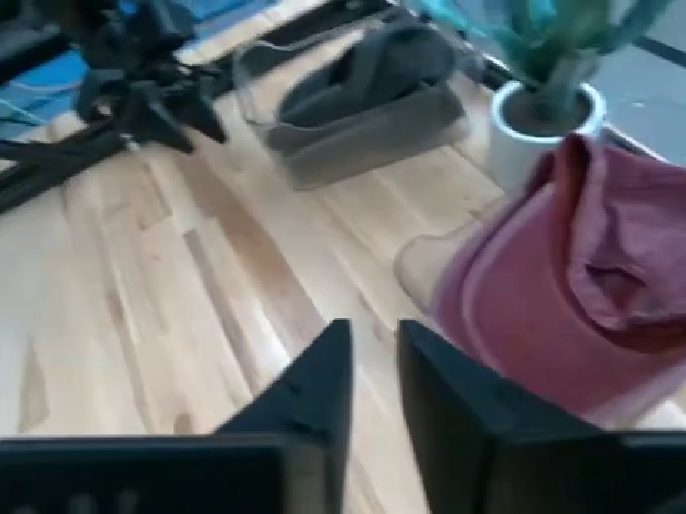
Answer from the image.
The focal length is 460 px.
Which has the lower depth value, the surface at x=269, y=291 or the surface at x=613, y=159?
the surface at x=613, y=159
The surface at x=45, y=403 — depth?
44.9 centimetres
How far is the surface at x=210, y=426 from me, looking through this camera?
39.8 centimetres
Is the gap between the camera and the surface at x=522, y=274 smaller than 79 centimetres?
yep
